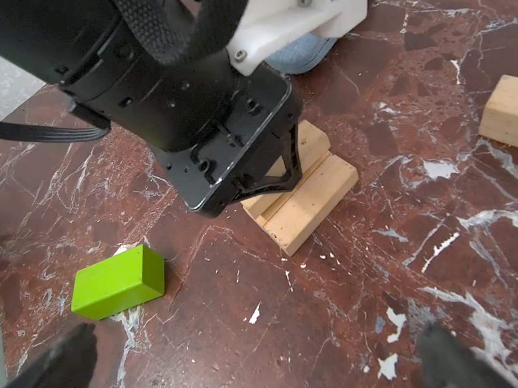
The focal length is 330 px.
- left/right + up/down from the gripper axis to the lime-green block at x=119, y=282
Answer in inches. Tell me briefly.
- Move 3.7 in left and 3.8 in down.
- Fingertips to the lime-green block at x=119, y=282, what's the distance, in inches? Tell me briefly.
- 6.9 in.
